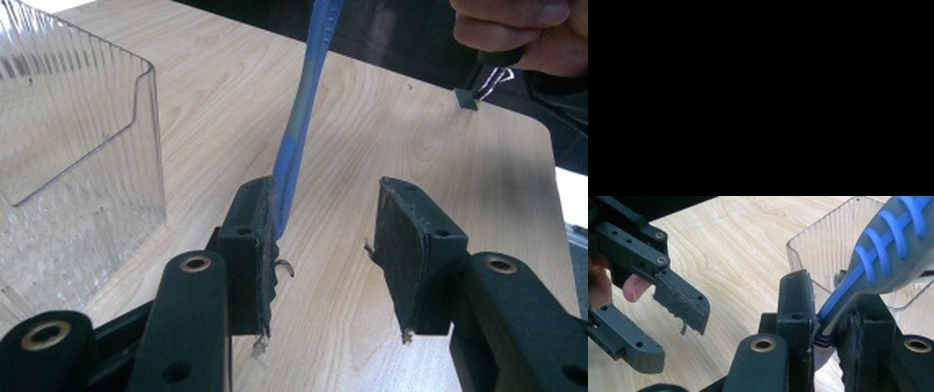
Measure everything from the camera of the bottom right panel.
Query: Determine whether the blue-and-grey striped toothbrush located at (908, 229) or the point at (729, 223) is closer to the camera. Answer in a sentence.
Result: From the camera's viewpoint, the closer of the blue-and-grey striped toothbrush located at (908, 229) and the point at (729, 223) is the blue-and-grey striped toothbrush located at (908, 229).
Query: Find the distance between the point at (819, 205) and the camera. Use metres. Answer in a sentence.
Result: The range from the camera to the point at (819, 205) is 0.514 m.
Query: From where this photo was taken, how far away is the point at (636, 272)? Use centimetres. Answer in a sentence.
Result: The point at (636, 272) appears at a camera distance of 19.5 cm.
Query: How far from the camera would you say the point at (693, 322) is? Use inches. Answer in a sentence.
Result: The camera sees the point at (693, 322) at a depth of 7.3 in.
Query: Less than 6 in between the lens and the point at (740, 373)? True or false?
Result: True.
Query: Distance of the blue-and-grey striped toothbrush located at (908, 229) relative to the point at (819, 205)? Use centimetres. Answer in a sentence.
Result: Taking depth into account, the point at (819, 205) and the blue-and-grey striped toothbrush located at (908, 229) are 48.5 cm apart.
